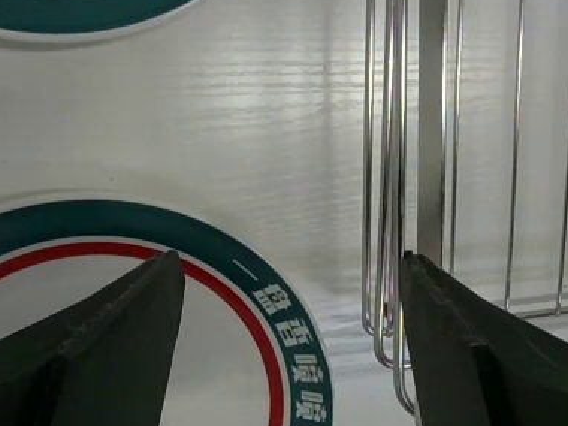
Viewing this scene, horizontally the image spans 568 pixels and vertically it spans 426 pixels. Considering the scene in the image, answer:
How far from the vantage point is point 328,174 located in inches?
10.30

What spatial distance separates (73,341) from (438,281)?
7.0 cm

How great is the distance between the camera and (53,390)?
3.20 inches

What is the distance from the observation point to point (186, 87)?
0.792 ft

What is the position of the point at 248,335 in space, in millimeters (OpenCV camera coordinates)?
(-15, 54, 262)

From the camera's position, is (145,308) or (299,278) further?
(299,278)

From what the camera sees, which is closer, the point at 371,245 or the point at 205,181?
the point at 205,181

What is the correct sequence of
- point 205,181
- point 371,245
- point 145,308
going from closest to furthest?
point 145,308
point 205,181
point 371,245

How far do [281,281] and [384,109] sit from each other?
3.32 inches

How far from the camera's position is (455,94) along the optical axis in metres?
0.27

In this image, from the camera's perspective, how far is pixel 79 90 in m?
0.23

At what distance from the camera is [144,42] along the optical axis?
23.5 centimetres

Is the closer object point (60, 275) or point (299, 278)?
point (60, 275)

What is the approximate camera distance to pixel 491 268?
0.29m

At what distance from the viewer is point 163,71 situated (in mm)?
238

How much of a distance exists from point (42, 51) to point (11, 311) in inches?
4.06

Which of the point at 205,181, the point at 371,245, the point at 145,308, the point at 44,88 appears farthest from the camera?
the point at 371,245

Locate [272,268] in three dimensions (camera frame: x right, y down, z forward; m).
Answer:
(-0.004, 0.023, 0.250)

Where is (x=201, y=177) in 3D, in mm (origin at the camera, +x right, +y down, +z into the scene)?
(-35, -15, 249)

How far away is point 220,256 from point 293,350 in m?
0.06

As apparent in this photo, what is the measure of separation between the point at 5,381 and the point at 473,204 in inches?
9.62

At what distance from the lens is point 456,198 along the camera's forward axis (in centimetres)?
27.8

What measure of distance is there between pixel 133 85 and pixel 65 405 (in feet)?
0.57
